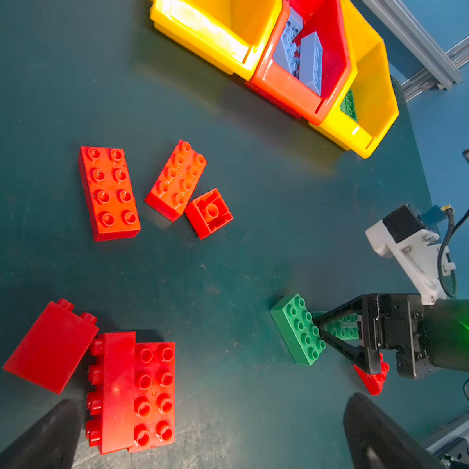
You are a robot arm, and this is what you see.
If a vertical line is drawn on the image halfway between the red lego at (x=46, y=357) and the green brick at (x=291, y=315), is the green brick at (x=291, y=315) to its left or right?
right

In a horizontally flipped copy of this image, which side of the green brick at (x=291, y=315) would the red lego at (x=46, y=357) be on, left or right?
right

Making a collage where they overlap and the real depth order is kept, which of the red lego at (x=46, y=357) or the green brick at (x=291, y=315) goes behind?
the green brick

